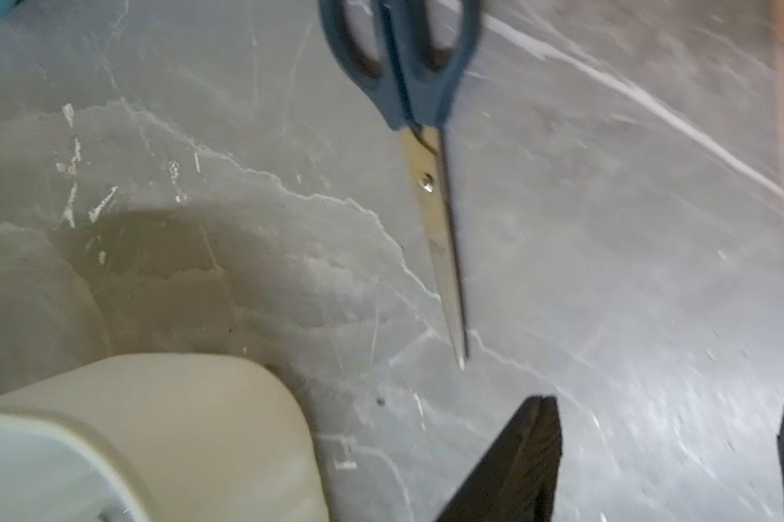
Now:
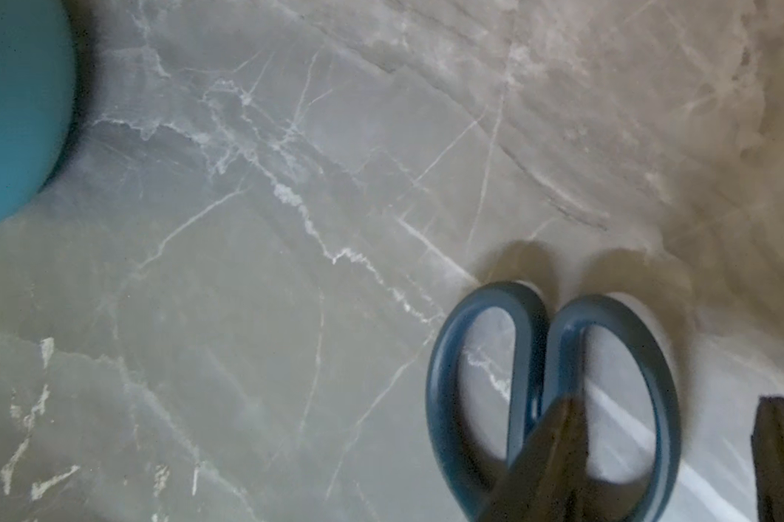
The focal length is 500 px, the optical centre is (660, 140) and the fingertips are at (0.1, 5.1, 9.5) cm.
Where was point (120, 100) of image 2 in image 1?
out of view
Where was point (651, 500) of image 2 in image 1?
[467, 38]
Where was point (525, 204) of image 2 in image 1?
out of view
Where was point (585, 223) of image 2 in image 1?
out of view
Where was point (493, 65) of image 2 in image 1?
out of view
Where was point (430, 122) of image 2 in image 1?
out of view
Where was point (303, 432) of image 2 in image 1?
[257, 97]
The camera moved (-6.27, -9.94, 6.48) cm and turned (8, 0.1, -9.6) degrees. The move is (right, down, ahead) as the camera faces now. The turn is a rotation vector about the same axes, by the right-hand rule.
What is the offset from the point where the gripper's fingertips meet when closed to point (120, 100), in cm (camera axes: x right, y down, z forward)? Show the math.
Match in image 1: out of view, so can't triangulate
Estimated depth ≈ 17.8 cm
Right of the camera ≈ -19.4 cm
Down from the camera ≈ -1.3 cm
From the fingertips = (right, down, depth) - fingertips = (-19.4, -1.3, 17.8) - (0.1, 5.1, 9.5) = (-19.5, -6.4, 8.3) cm
Is that point where the fingertips would close? no
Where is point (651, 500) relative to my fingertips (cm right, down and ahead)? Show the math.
Match in image 1: (467, 38)
Lens distortion: small
Corrected for the turn = (467, 38) rotated by (-8, -0.1, 9.6) degrees = (484, 79)
Shift in y = 79 - 500 = -421 px
Pixels from centre = 79 - 140 = -61 px
Depth = (focal length · move down - pixels from centre · move ahead) / shift = (500 · (-9.94) - (-61) · 6.48) / (-421) = (-4970 - (-395.28)) / (-421) = -4574.72 / (-421) = 10.9 cm
Right of the camera ≈ -0.2 cm
Down from the camera ≈ 7.3 cm
From the fingertips = (right, down, depth) - fingertips = (-0.2, 7.3, 10.9) - (0.1, 5.1, 9.5) = (-0.3, 2.2, 1.4) cm
Is that point where the fingertips would close? no
